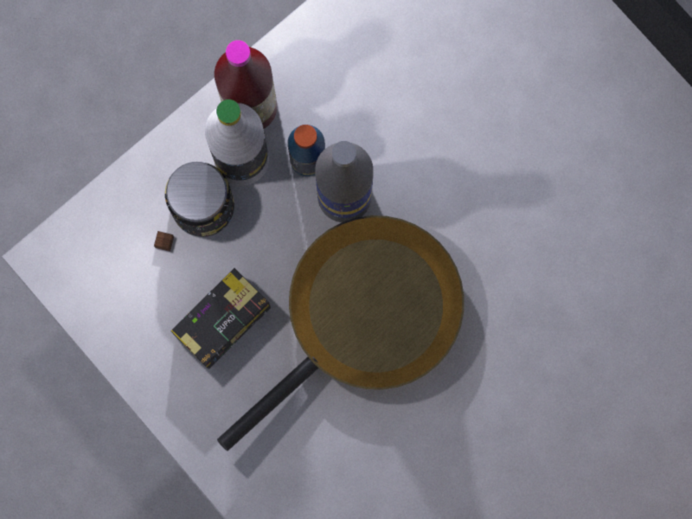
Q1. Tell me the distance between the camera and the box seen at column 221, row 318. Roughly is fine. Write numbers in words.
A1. two hundred fifty-one centimetres

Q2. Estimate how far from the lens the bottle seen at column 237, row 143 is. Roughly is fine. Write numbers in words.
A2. two hundred thirty-nine centimetres

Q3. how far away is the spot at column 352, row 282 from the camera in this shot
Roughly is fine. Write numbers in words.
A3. two hundred fifty-eight centimetres

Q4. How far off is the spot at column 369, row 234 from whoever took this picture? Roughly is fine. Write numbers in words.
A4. two hundred fifty-eight centimetres

